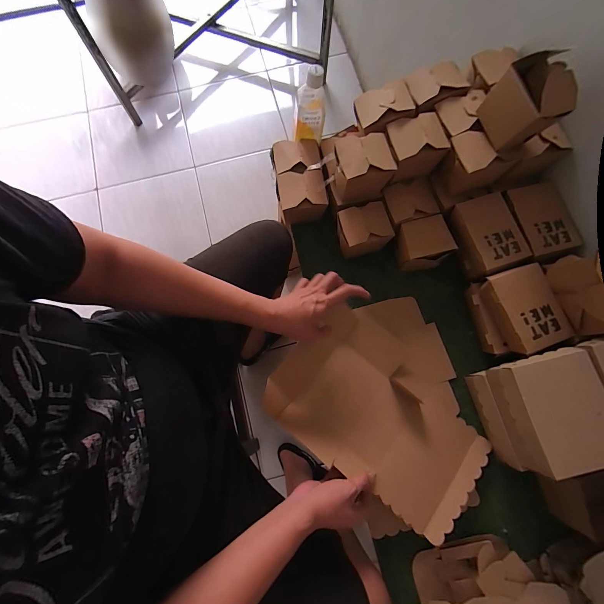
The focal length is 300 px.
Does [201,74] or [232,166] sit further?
[201,74]

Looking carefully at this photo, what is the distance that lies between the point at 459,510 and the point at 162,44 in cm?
185.3

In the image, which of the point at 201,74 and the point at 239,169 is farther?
the point at 201,74

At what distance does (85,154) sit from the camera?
4.254ft

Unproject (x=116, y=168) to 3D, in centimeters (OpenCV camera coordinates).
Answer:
(-77.7, -55.2, 126.2)

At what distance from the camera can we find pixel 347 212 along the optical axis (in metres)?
0.64

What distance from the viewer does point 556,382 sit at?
1.602ft

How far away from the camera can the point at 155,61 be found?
1.31m

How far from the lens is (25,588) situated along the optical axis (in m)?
0.17

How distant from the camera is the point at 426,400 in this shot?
0.61 meters

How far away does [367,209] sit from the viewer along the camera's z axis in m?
0.63

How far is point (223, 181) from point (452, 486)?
1.29 meters

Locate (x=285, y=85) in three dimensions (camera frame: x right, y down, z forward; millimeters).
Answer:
(-84, -1036, 1506)

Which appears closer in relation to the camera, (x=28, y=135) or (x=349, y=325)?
(x=349, y=325)

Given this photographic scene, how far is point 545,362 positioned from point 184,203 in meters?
1.33

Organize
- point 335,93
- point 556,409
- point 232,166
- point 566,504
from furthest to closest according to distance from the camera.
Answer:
point 335,93 > point 232,166 > point 566,504 > point 556,409

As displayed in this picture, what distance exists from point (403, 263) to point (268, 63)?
1342mm

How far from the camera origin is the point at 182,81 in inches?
54.98

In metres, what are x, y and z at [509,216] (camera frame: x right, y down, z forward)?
(0.400, -0.163, 0.610)

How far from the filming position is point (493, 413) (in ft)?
1.79

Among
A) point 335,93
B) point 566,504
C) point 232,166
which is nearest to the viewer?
point 566,504

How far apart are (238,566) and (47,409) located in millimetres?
299

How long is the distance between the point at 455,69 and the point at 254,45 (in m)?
1.16
